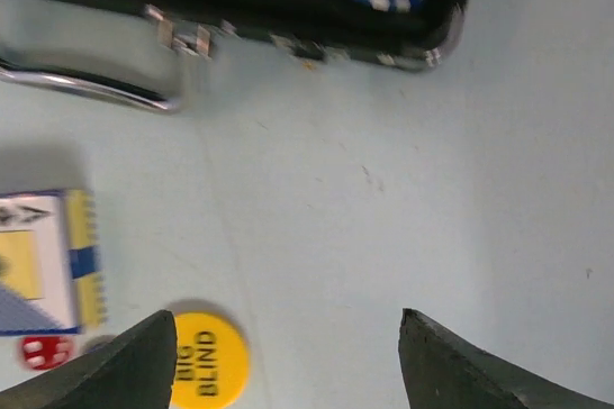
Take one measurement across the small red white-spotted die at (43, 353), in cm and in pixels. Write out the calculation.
Real size ≈ 2.3 cm
Endpoints: (21, 353), (72, 353)
Size in pixels = 72 - 21 = 51 px
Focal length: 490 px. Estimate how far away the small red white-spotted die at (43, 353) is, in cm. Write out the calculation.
Depth = focal length * real size / size in pixels = 490 * 2.3 / 51 = 22.1 cm
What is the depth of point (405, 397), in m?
0.229
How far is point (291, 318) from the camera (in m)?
0.228
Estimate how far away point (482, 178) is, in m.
0.209
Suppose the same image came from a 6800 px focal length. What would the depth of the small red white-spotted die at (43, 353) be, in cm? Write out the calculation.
Depth = focal length * real size / size in pixels = 6800 * 2.3 / 51 = 306.7 cm
